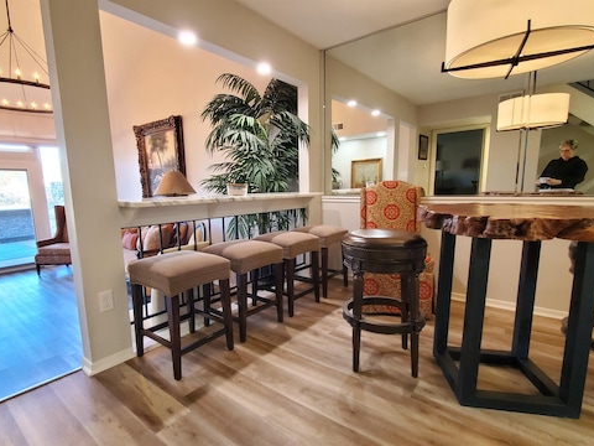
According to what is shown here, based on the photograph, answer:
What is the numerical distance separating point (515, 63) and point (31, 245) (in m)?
6.93

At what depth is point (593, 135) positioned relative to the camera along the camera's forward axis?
2.14 meters

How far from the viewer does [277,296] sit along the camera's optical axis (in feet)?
7.60

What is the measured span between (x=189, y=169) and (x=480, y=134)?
3.70 metres

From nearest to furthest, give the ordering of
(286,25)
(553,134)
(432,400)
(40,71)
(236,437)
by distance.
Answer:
(236,437)
(432,400)
(553,134)
(286,25)
(40,71)

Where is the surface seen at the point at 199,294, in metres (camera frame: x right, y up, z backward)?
(-0.84, -0.61, -2.47)

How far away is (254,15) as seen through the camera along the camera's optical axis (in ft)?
8.28

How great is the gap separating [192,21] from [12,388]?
8.51 ft

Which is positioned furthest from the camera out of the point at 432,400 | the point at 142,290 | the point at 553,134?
the point at 553,134

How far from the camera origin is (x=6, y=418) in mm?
1349

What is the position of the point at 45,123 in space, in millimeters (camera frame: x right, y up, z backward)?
(-4376, 1727, -4851)

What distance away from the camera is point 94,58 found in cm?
158

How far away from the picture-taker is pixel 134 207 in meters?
1.76

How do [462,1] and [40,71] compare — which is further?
[40,71]

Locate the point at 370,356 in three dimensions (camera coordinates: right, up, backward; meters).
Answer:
(0.45, -0.83, -1.86)

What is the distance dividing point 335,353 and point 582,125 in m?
2.33

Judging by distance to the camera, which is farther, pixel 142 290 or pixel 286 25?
pixel 286 25

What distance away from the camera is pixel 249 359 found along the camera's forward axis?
182 cm

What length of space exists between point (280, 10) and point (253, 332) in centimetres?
266

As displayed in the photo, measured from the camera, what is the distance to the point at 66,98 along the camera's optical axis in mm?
1473

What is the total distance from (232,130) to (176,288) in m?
1.75

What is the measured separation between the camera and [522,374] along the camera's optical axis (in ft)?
5.58

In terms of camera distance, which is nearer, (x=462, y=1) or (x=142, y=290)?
(x=462, y=1)
